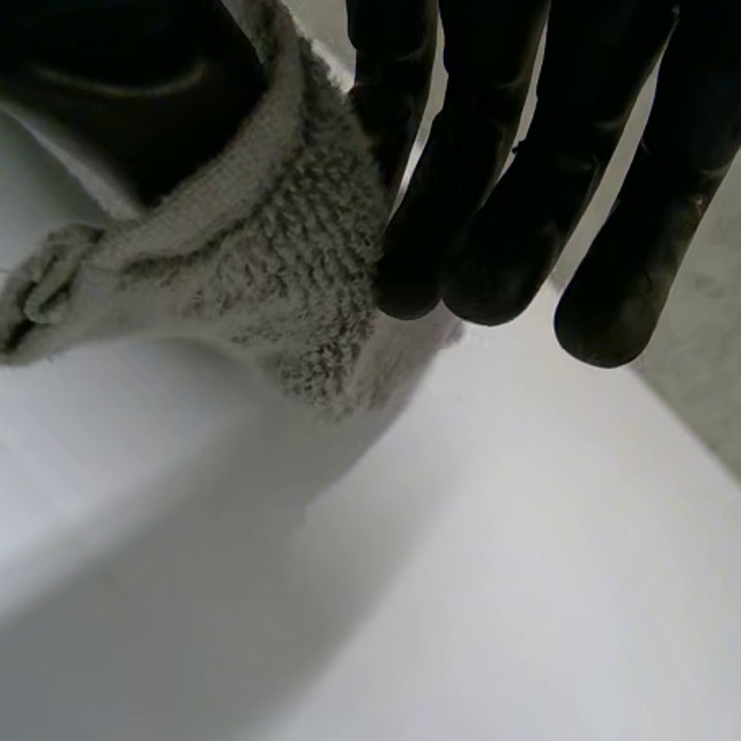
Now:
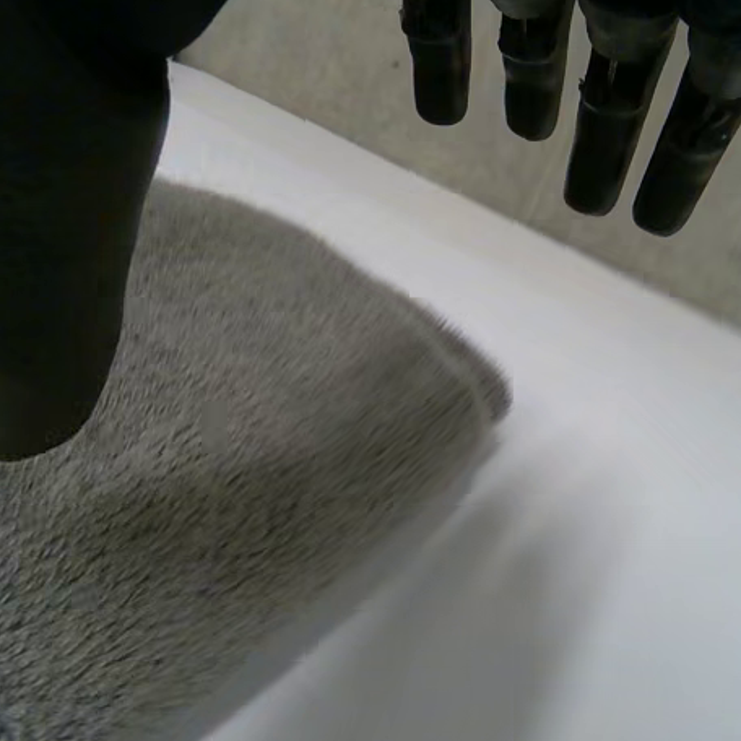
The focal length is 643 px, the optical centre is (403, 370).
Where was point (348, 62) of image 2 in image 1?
out of view
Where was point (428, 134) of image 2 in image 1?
out of view
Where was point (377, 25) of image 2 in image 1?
out of view
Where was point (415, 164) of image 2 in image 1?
out of view
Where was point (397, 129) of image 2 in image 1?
out of view
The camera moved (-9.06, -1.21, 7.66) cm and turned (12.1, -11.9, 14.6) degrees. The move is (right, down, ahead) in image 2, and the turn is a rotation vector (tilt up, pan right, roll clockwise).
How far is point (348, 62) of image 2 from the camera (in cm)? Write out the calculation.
In image 1: out of view, so can't triangulate
Estimated depth ≈ 74.6 cm
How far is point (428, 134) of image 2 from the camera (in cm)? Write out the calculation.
In image 1: out of view, so can't triangulate
Estimated depth ≈ 71.4 cm
